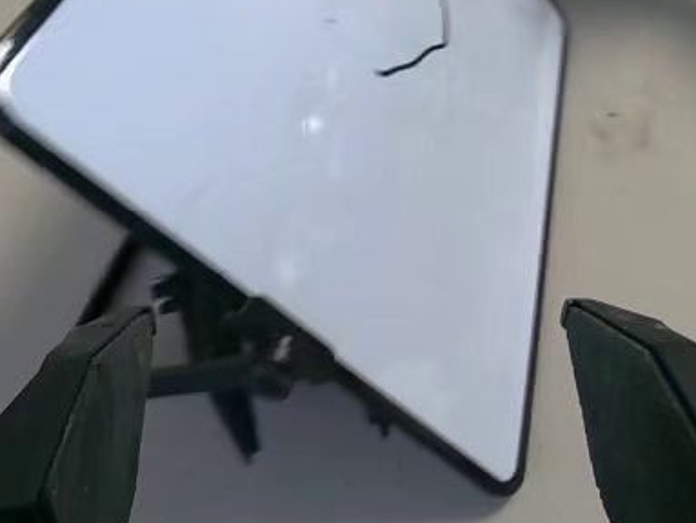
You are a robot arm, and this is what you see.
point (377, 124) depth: 0.26 m
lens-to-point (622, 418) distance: 0.10 m
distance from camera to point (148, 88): 0.19 m
